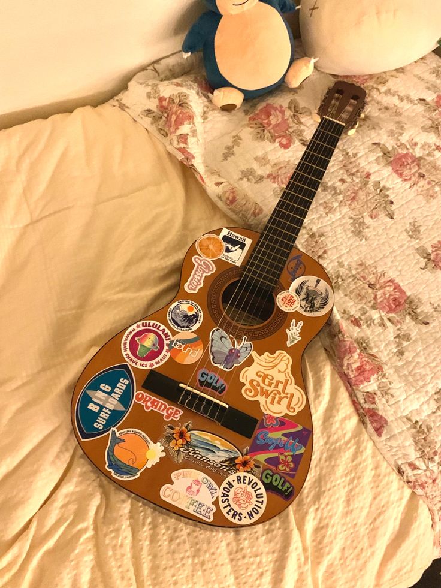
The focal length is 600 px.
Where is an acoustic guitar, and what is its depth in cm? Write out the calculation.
Position in the image: (221, 363)
Edge pixels: (158, 504), (350, 84)
Apparent size = √((350 − 158)² + (504 − 84)²) = 462 px
Real size ≈ 83.2 cm
Distance = focal length × real size / apparent size = 600 × 83.2 / 462 = 108.1 cm
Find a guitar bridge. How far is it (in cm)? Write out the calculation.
Position in the image: (200, 403)
Edge pixels: (146, 378), (254, 428)
Apparent size = √((254 − 146)² + (428 − 378)²) = 119 px
Real size ≈ 21.0 cm
Distance = focal length × real size / apparent size = 600 × 21.0 / 119 = 105.9 cm
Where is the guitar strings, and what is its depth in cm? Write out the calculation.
Position in the image: (270, 233)
Edge pixels: (186, 406), (330, 120)
Apparent size = √((330 − 186)² + (406 − 120)²) = 320 px
Real size ≈ 66.5 cm
Distance = focal length × real size / apparent size = 600 × 66.5 / 320 = 124.7 cm
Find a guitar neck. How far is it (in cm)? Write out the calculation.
Position in the image: (292, 208)
Edge pixels: (253, 287), (334, 120)
Apparent size = √((334 − 253)² + (287 − 120)²) = 186 px
Real size ≈ 38.3 cm
Distance = focal length × real size / apparent size = 600 × 38.3 / 186 = 123.5 cm
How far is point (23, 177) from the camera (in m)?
1.23
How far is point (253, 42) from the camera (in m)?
1.29
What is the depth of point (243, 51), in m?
1.30
